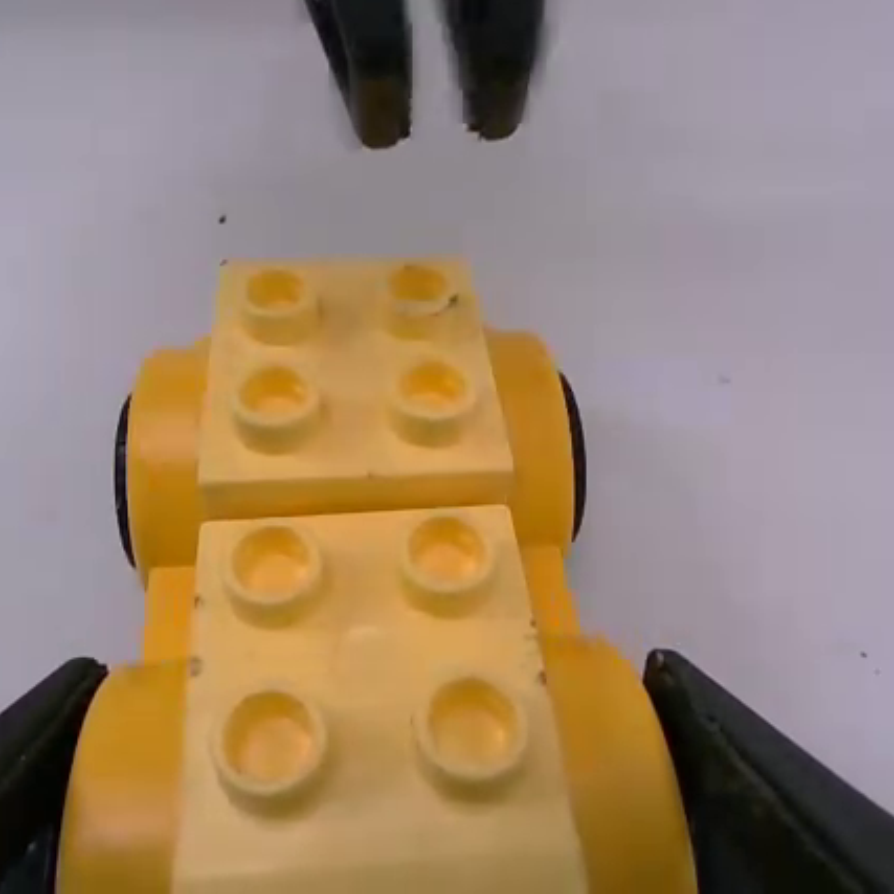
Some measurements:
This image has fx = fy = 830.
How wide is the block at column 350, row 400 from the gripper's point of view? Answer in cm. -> Roughly 3.1 centimetres.
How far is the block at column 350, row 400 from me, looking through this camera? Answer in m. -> Maybe 0.088 metres.
